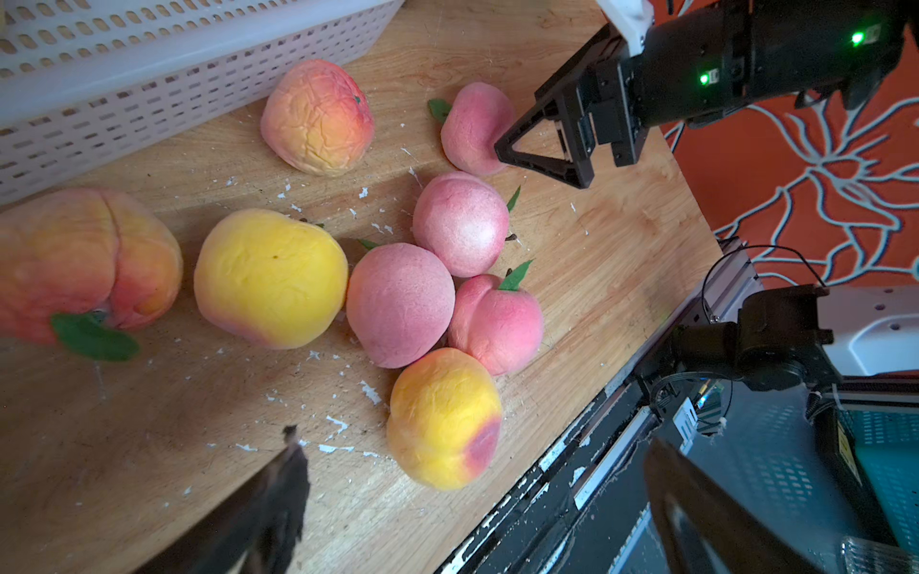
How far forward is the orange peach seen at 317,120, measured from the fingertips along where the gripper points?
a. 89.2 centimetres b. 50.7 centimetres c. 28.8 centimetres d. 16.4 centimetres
d
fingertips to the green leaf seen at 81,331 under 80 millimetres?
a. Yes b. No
b
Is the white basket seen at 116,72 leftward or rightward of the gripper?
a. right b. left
b
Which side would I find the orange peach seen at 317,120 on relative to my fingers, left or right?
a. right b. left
b
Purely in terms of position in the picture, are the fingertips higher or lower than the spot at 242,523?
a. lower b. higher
b
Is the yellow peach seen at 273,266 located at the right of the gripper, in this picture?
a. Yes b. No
b
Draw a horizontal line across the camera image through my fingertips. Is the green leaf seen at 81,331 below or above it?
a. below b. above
b
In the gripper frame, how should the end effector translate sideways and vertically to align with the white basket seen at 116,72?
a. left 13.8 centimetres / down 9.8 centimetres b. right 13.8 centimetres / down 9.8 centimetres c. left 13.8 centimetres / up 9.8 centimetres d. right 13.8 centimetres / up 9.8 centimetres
c
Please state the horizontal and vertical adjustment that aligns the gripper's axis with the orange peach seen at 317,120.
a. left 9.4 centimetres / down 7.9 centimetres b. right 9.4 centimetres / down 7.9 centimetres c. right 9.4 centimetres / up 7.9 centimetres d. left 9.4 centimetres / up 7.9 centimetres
d
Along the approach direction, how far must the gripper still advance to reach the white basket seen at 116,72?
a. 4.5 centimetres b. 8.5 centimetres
b
